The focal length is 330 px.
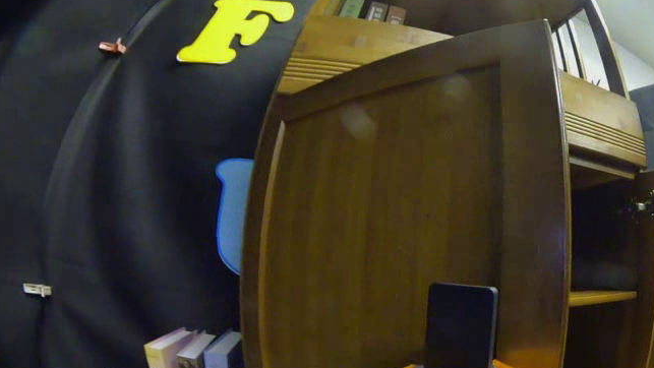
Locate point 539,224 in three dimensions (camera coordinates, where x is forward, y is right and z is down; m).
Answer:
(0.114, 0.088, 0.018)

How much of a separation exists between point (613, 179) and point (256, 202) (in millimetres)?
541

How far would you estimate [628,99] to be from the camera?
376mm

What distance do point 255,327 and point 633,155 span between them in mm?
588

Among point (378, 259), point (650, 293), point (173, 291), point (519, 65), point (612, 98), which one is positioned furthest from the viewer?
point (173, 291)

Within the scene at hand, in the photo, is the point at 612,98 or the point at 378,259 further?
the point at 612,98

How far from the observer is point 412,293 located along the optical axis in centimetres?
15.6

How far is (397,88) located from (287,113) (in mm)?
143

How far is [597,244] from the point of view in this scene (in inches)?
16.80

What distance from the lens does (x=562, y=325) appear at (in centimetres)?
9.3

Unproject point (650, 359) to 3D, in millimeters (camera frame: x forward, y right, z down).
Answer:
(234, 459, 307)

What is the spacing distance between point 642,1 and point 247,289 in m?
2.847

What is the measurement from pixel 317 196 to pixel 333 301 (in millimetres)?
88

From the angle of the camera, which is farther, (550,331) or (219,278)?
(219,278)

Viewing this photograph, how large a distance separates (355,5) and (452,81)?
651mm

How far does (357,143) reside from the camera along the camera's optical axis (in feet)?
0.740

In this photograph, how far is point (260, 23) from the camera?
89.9cm

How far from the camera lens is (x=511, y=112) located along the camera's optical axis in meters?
0.138

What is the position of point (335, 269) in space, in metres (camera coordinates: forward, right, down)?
(0.214, 0.003, 0.065)

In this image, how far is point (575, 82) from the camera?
0.379 metres

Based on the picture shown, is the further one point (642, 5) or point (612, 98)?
point (642, 5)

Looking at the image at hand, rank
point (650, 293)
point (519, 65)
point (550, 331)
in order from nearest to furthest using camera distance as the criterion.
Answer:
point (550, 331)
point (519, 65)
point (650, 293)

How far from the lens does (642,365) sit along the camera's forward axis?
0.794ft
